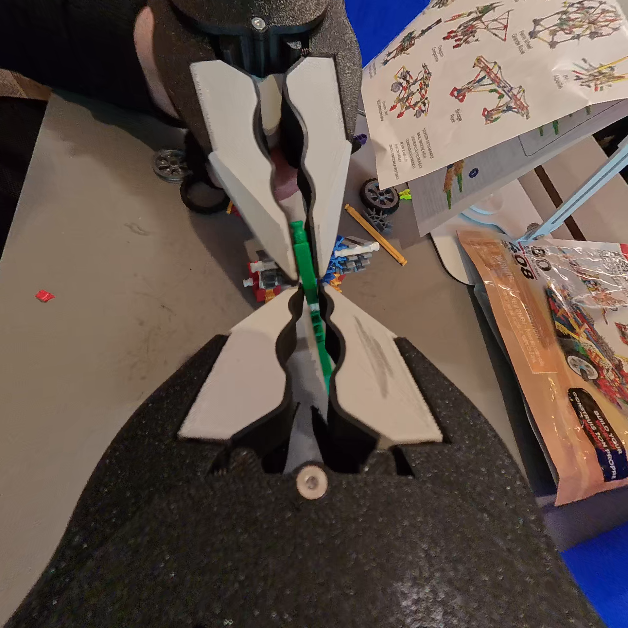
### Pick the nearer of the spot at x=119, y=181 and the spot at x=33, y=564. Reply in plain English.
The spot at x=33, y=564 is closer to the camera.

### Estimate depth: the spot at x=33, y=487. Reply in plain English.
That's 6.0 in.

### How far off is the spot at x=250, y=434 from whoever took this picture? Reply in plain English.
It's about 2.5 in away.

### I'd like to know the distance between the spot at x=33, y=487 and the spot at x=119, y=181. Reply in plain English.
Around 9.3 in.

### How far away from the viewer does the spot at x=510, y=348 sit? Reply in plain English.
9.0 in or so.

### What's the z-distance of the spot at x=364, y=237 from the camera? Reply in plain English.
The depth is 10.6 in.

### Tell me how far into the scene the spot at x=579, y=226 sits, measured from the camera. Reply in plain English.
About 13.7 in from the camera.

### Based on this photo, what's the distance between the spot at x=33, y=564 and the spot at x=510, y=348? Reply in plain English.
They're about 13.7 in apart.

